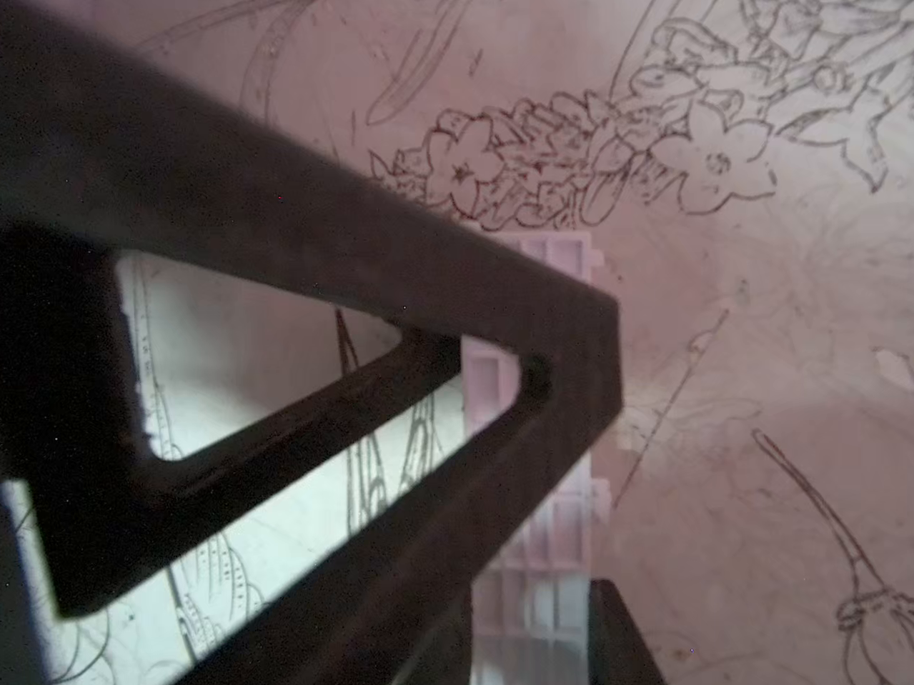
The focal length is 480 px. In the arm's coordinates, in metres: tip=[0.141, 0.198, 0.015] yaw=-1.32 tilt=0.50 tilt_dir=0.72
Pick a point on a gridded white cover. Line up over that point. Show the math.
Gridded white cover: pixel (529, 683)
Where the gripper would land: (533, 609)
Offset right in the image ≈ -0.002 m
Offset up in the image ≈ -0.015 m
Image right, in the arm's axes = (cos(yaw), sin(yaw)) = (cos(-1.32), sin(-1.32)) = (0.248, -0.969)
Image up, in the arm's axes = (-sin(yaw), cos(yaw)) = (0.969, 0.248)
Move = offset right × image right + offset up × image up = -0.002 × (0.248, -0.969) + (-0.015) × (0.969, 0.248) = (-0.015, -0.002) m
Goal = tip + move = (0.141, 0.198) + (-0.015, -0.002) = (0.126, 0.196) m
Distance to move = √((-0.015)² + (-0.002)²) = 0.015 m
Lined up to begin with (within 0.02 m)? 0.015 < 0.02, so yes
